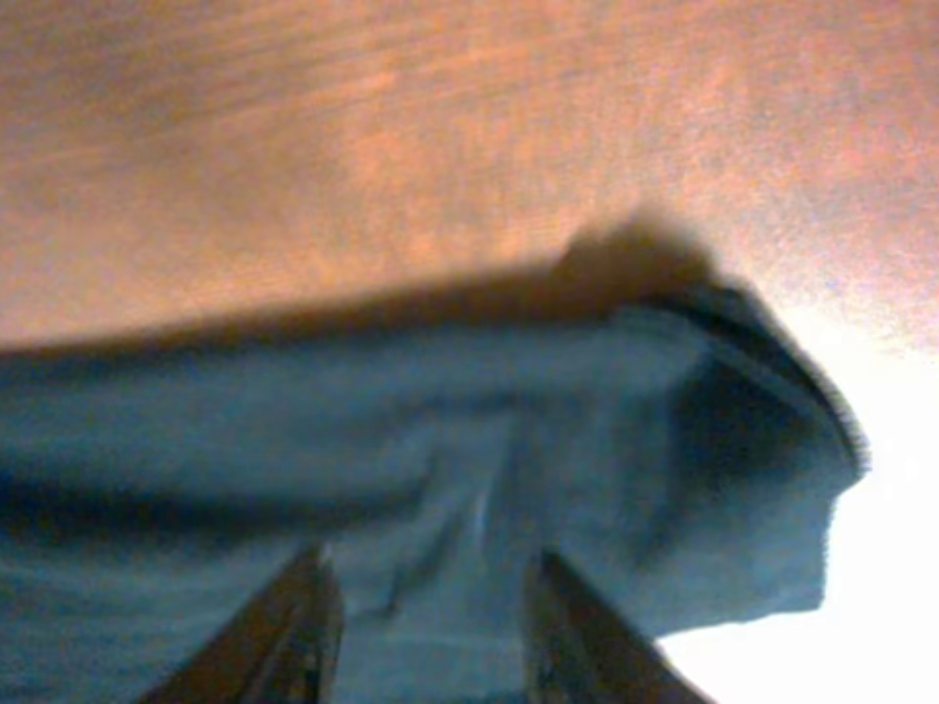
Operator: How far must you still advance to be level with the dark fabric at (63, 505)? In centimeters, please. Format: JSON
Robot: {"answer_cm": 8.7}
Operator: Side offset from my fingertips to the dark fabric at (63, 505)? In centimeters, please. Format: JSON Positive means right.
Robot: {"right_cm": -11.5}
